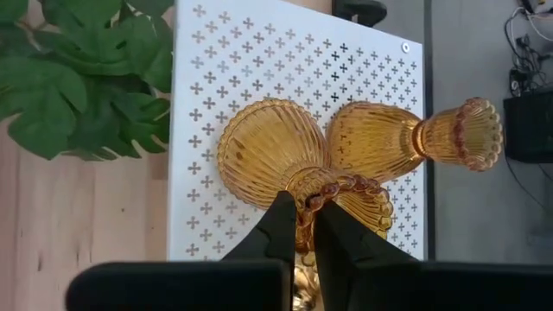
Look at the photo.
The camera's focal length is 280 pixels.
Query: Checking: how far is the white perforated platform at [259, 52] from my camera right now, in cm? A rough figure will do. Say it as you would aloud.
Result: Nineteen centimetres.
Query: Checking: how far is the surface at [537, 134] from my camera right now, in cm? A rough figure will do. Say it as you would aloud.
Result: One hundred ninety-five centimetres.
Query: Checking: how far is the surface at [513, 159] from my camera right now, in cm? A rough figure will do. Say it as you would aloud.
Result: Two hundred eleven centimetres.
Query: Checking: how far is the squat amber holder at [268, 155] from my camera right now, in cm? A rough figure will do. Say it as you would aloud.
Result: Thirteen centimetres.
